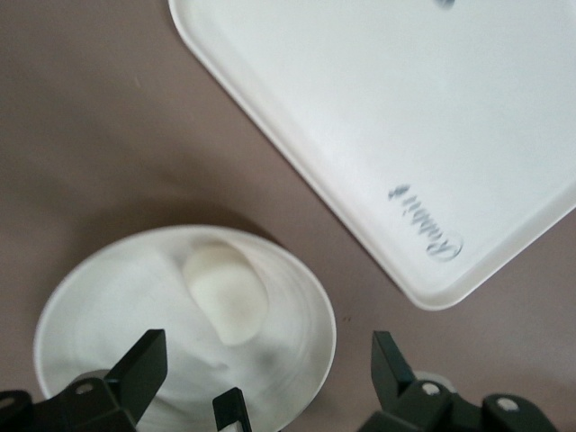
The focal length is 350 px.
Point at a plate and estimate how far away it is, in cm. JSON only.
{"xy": [297, 306], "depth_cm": 26.2}
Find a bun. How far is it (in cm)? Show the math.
Location: (225, 292)
Edges: (201, 308), (255, 271)
Apparent span = √((255 − 201)² + (308 − 271)²) = 65 px
True span ≈ 4.4 cm
Distance = focal length × true span ÷ apparent span = 350 × 4.4 ÷ 65 = 23.7 cm
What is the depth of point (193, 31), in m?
0.186
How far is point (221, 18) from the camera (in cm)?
18.7
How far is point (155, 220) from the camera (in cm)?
22.3
